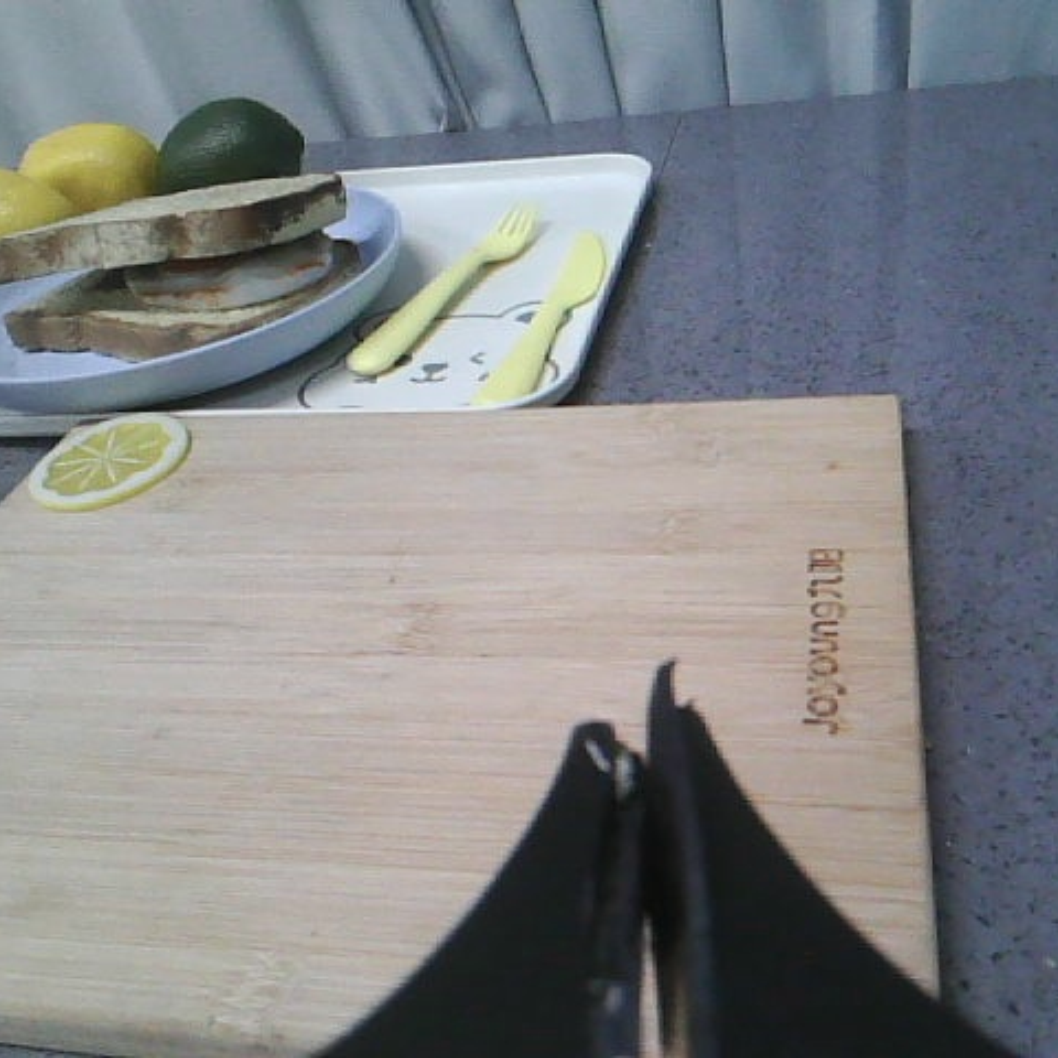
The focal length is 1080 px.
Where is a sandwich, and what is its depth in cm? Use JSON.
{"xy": [184, 270], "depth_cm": 47.2}
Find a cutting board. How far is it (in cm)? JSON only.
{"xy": [254, 710], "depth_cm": 30.0}
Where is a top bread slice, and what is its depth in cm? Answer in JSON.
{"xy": [228, 219], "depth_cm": 44.7}
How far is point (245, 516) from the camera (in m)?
0.374
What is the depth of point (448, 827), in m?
0.260
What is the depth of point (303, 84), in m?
0.736
